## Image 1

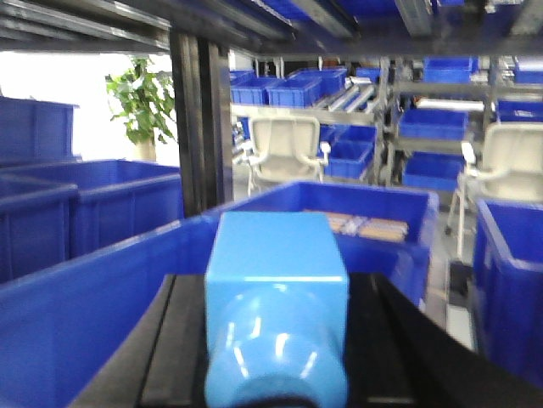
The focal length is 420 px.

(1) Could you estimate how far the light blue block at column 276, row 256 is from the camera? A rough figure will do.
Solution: 10 cm.
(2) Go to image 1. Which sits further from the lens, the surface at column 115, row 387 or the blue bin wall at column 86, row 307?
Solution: The blue bin wall at column 86, row 307.
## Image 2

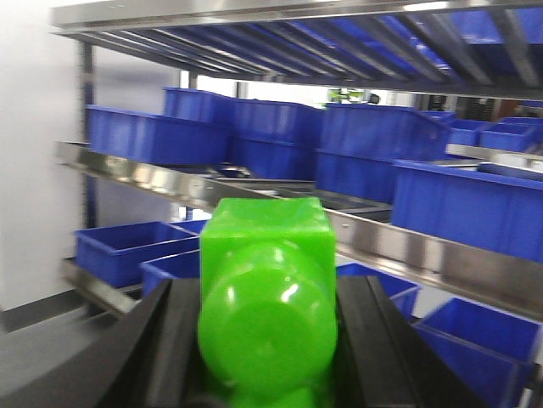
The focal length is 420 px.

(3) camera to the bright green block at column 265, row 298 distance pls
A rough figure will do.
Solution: 9 cm.
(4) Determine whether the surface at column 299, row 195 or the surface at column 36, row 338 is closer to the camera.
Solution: The surface at column 299, row 195.
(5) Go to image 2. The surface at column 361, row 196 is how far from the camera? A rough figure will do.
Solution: 139 cm.
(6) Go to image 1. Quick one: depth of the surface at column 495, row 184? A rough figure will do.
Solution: 205 cm.
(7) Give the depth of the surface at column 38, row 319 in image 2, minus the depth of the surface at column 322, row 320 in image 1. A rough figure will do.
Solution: 208 cm.
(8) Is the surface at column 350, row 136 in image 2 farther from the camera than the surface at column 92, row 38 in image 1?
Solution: Yes.
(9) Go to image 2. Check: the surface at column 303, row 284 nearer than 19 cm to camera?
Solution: Yes.
